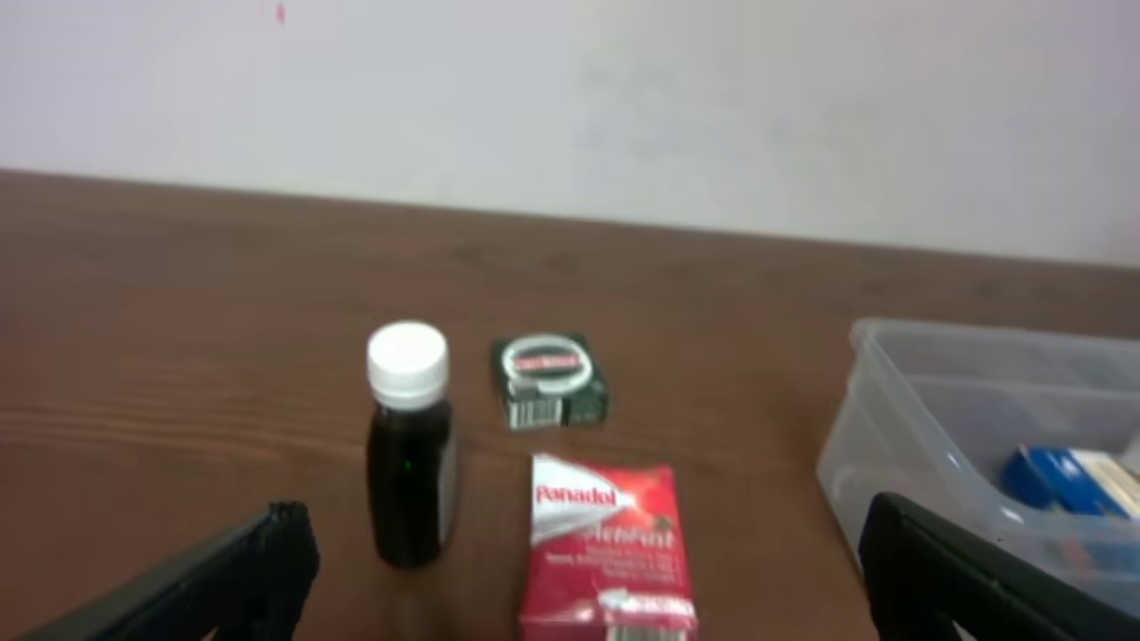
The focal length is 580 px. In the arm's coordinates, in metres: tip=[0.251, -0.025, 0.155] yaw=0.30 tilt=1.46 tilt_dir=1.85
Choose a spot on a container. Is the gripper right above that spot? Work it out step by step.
Container: at (927, 428)
Where the gripper would land: below the image
Gap right in the image ≈ 0.159 m
Gap up in the image ≈ 0.116 m
Image right, in the arm's axes = (cos(yaw), sin(yaw)) = (cos(0.30), sin(0.30)) = (0.955, 0.296)
Image up, in the arm's axes = (-sin(yaw), cos(yaw)) = (-0.296, 0.955)
Move = gap right × image right + gap up × image up = 0.159 × (0.955, 0.296) + 0.116 × (-0.296, 0.955) = (0.118, 0.158) m
Target = tip + move = (0.251, -0.025) + (0.118, 0.158) = (0.369, 0.133) m
Distance to move = √(0.118² + 0.158²) = 0.197 m
Lined up (within 0.02 m)? 0.197 ≥ 0.02, so no
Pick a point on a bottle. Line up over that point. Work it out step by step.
Bottle: at (408, 444)
Where the gripper would land: below the image
Gap right in the image ≈ -0.051 m
Gap up in the image ≈ 0.100 m
Image right, in the arm's axes = (cos(yaw), sin(yaw)) = (cos(0.30), sin(0.30)) = (0.955, 0.296)
Image up, in the arm's axes = (-sin(yaw), cos(yaw)) = (-0.296, 0.955)
Move = gap right × image right + gap up × image up = -0.051 × (0.955, 0.296) + 0.100 × (-0.296, 0.955) = (-0.078, 0.080) m
Target = tip + move = (0.251, -0.025) + (-0.078, 0.080) = (0.173, 0.055) m
Distance to move = √((-0.078)² + 0.080²) = 0.112 m
Lined up already (within 0.02 m)? 0.112 ≥ 0.02, so no
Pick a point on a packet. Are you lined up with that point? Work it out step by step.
Packet: at (606, 547)
Where the gripper would land: below the image
Gap right in the image ≈ 0.034 m
Gap up in the image ≈ 0.092 m
Image right, in the arm's axes = (cos(yaw), sin(yaw)) = (cos(0.30), sin(0.30)) = (0.955, 0.296)
Image up, in the arm's axes = (-sin(yaw), cos(yaw)) = (-0.296, 0.955)
Move = gap right × image right + gap up × image up = 0.034 × (0.955, 0.296) + 0.092 × (-0.296, 0.955) = (0.005, 0.098) m
Target = tip + move = (0.251, -0.025) + (0.005, 0.098) = (0.256, 0.073) m
Distance to move = √(0.005² + 0.098²) = 0.098 m
Lined up (within 0.02 m)? 0.098 ≥ 0.02, so no
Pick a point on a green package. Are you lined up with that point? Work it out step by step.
Green package: at (547, 381)
Where the gripper would land: below the image
Gap right in the image ≈ 0.005 m
Gap up in the image ≈ 0.210 m
Image right, in the arm's axes = (cos(yaw), sin(yaw)) = (cos(0.30), sin(0.30)) = (0.955, 0.296)
Image up, in the arm's axes = (-sin(yaw), cos(yaw)) = (-0.296, 0.955)
Move = gap right × image right + gap up × image up = 0.005 × (0.955, 0.296) + 0.210 × (-0.296, 0.955) = (-0.057, 0.202) m
Target = tip + move = (0.251, -0.025) + (-0.057, 0.202) = (0.194, 0.177) m
Distance to move = √((-0.057)² + 0.202²) = 0.210 m
Lined up (within 0.02 m)? 0.210 ≥ 0.02, so no
